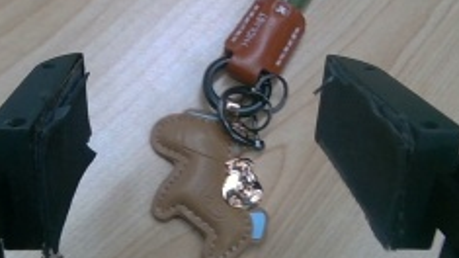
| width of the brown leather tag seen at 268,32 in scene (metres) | 0.024 |
